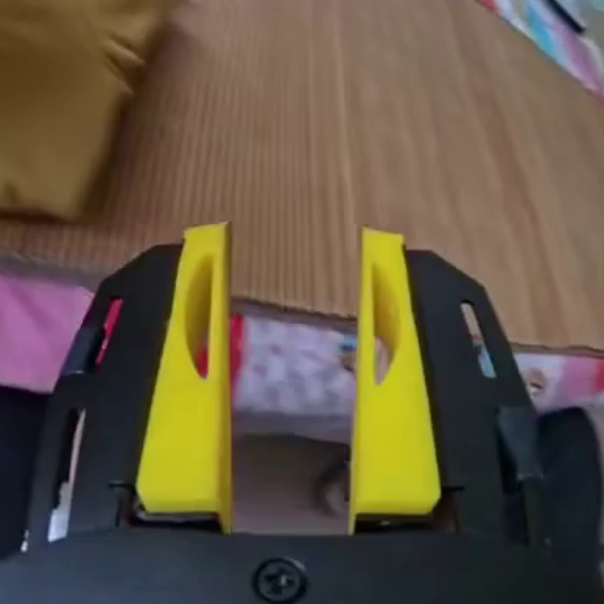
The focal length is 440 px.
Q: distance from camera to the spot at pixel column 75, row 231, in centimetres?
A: Approximately 26.1 cm.
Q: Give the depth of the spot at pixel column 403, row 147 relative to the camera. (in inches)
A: About 17.5 in.
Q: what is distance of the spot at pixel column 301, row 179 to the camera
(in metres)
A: 0.363 m or so.
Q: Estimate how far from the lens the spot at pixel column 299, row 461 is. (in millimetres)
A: Approximately 936 mm.
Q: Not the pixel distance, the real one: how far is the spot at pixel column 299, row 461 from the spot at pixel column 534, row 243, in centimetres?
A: Roughly 65.9 cm in a straight line.
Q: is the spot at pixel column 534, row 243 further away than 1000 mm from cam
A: no
